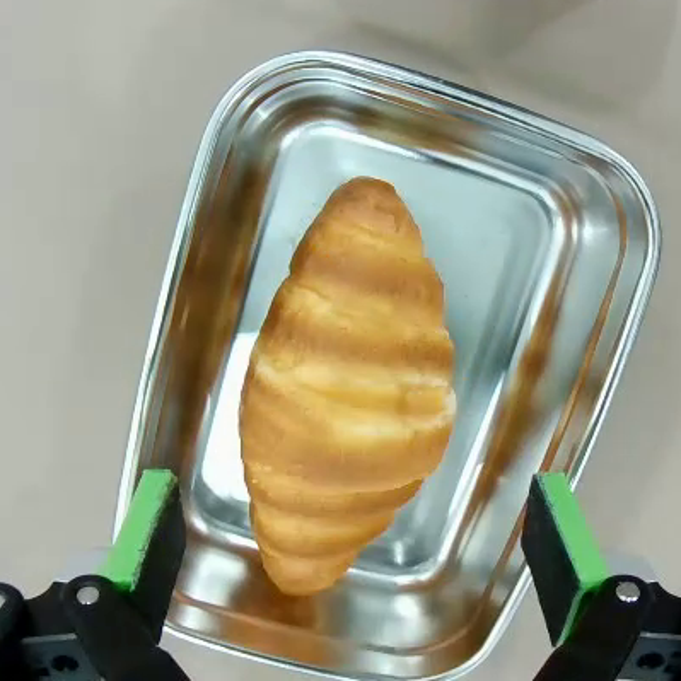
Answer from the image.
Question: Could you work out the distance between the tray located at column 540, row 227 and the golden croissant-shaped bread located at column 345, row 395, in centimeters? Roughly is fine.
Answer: 9 cm.

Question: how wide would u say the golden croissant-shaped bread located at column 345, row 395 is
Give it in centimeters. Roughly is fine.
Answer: 6 cm.

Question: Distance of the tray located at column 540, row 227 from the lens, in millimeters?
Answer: 208 mm.

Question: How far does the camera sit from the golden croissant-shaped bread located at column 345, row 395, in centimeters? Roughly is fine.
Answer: 18 cm.

